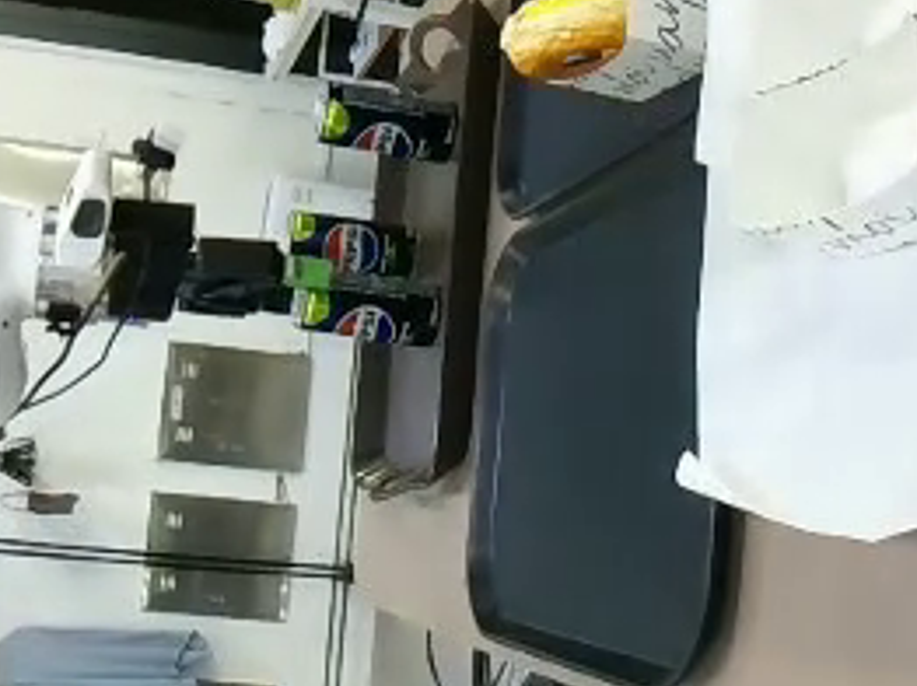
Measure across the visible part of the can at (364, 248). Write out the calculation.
True size ≈ 11.1 cm
Edge pixels: (289, 236), (413, 256)
Size in the image = √((413 − 289)² + (256 − 236)²) = 126 px
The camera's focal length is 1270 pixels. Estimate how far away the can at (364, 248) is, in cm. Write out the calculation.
Distance from the camera = focal length × true size / size in the image = 1270 × 11.1 / 126 = 111.9 cm
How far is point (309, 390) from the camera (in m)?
4.219
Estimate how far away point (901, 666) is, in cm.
42.2
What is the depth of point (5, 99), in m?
3.949
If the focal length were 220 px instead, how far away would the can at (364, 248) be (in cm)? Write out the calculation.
Distance from the camera = focal length × true size / size in the image = 220 × 11.1 / 126 = 19.4 cm
